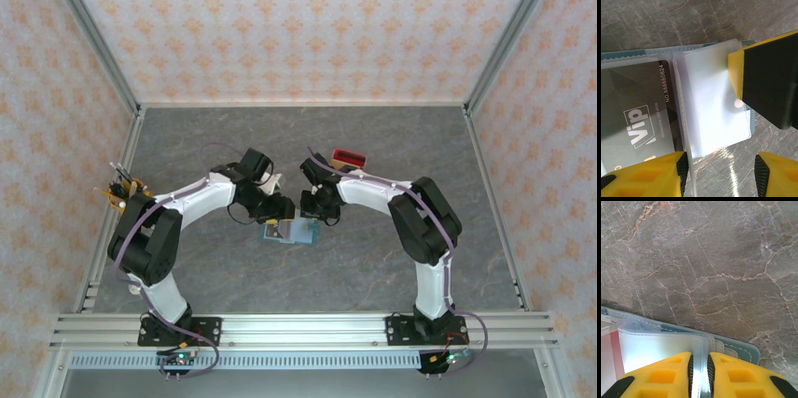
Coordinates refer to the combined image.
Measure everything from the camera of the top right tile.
[INFO] sideways and up-down fingertip shift to the sleeve seen at (713, 111): Left 7 millimeters, then up 1 millimeter.
[INFO] end effector tip to the dark card seen at (631, 119) distance: 65 millimeters.
[INFO] the sleeve seen at (713, 111) distance along gripper axis: 53 millimeters.
